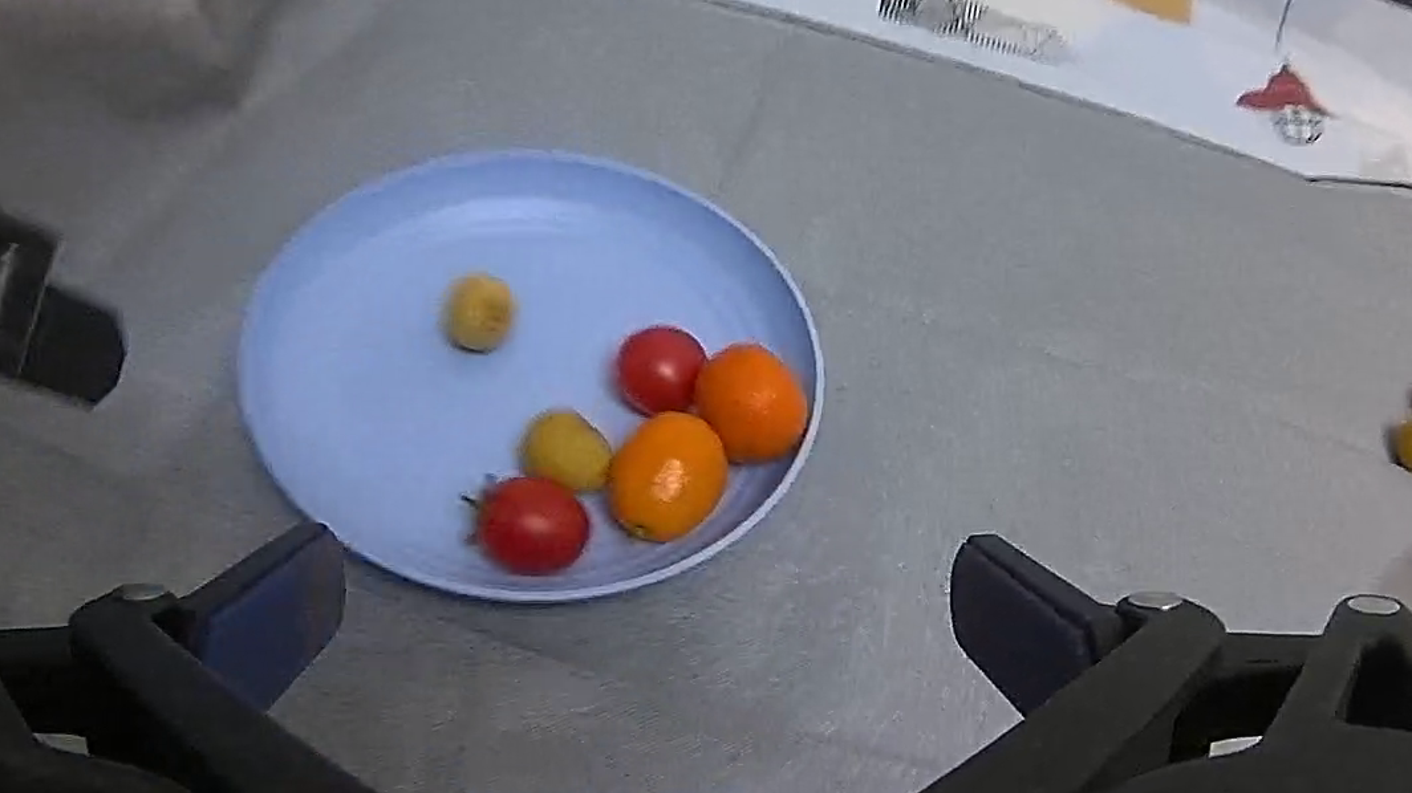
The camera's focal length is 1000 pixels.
What's the light blue plate near 374,425's width? Roughly is fine.
Answer:
approximately 192 mm
I'd like the distance from the camera to the light blue plate near 374,425. Roughly is fine.
Answer:
approximately 318 mm
